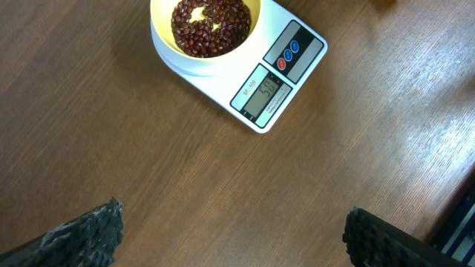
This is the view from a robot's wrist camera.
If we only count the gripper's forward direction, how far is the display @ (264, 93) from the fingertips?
23.3 centimeters
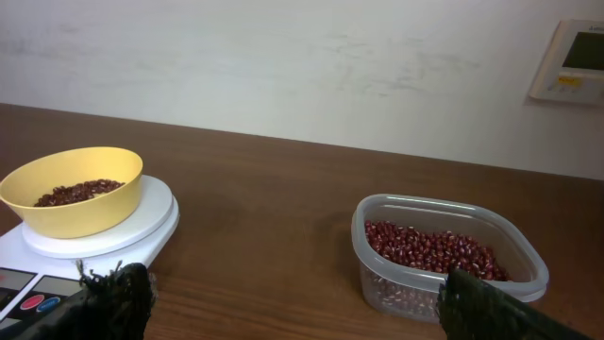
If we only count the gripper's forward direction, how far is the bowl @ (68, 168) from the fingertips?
23.7 centimeters
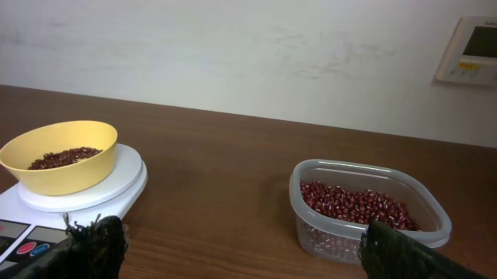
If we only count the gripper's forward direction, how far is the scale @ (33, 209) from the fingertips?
15.3 centimeters
